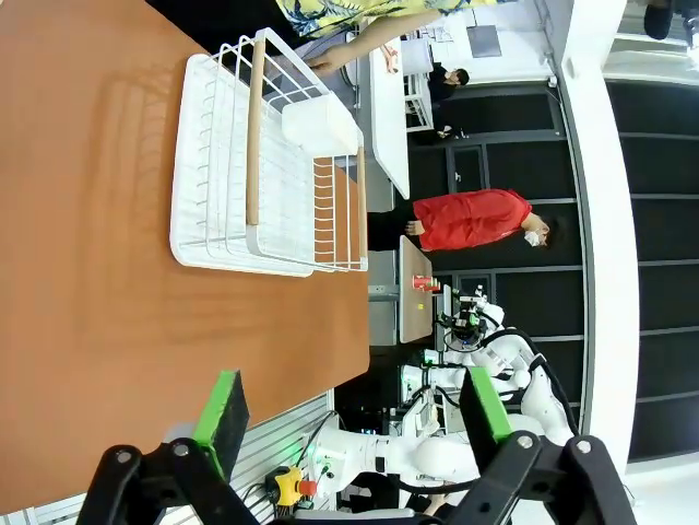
Let me know how far beyond pixel 335,283 pixel 667,187 sits along the viewing direction. In centimetres, please. Round it.
248
Does pixel 95,46 lie farther from the camera than pixel 519,92? (Y/N)
N.
What's the depth to pixel 348,200? In centimetres, please. Round it.
110
What distance separates pixel 478,62 from pixel 519,92? In centimetres, please. Round it.
71
distance camera pixel 80,257
In centimetres, please. Round it.
34
